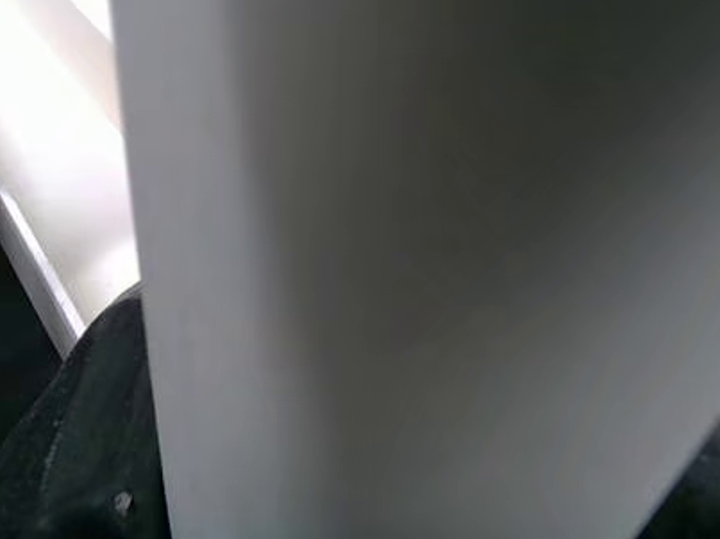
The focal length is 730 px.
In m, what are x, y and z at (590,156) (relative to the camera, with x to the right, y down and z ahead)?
(0.013, -0.007, 0.042)

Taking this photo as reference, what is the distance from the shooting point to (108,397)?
61mm

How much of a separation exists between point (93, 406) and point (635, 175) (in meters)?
0.046

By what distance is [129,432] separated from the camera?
0.060 meters

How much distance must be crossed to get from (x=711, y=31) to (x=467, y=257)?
1.8cm

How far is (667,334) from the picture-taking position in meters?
0.052

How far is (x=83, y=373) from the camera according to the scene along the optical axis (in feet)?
0.206

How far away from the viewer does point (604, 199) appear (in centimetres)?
4.4

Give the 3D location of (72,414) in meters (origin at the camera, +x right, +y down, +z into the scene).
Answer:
(-0.024, 0.012, 0.060)

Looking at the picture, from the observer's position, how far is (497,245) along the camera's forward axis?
47 mm

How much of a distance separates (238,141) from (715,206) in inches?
1.18

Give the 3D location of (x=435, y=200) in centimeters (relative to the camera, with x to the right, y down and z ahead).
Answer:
(0.4, -0.4, 4.3)

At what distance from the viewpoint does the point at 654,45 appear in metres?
0.038

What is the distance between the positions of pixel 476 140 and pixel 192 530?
1.68 inches

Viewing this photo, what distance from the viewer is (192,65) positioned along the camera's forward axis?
5.9cm

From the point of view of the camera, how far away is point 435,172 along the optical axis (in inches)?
1.63
